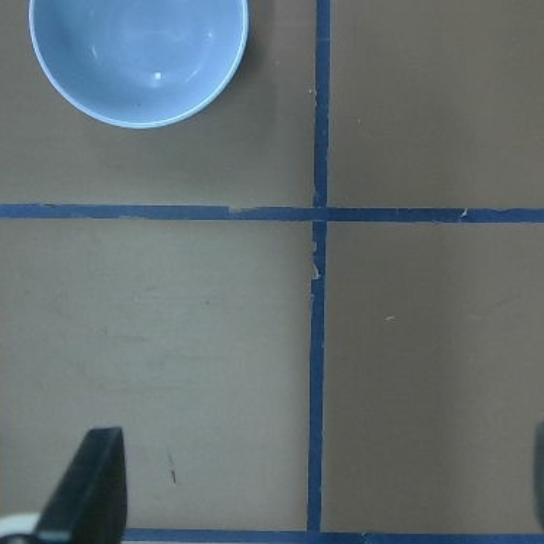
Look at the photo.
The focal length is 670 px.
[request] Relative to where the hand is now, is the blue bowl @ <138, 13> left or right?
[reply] left
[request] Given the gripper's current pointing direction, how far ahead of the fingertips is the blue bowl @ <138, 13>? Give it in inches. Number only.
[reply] 12.3
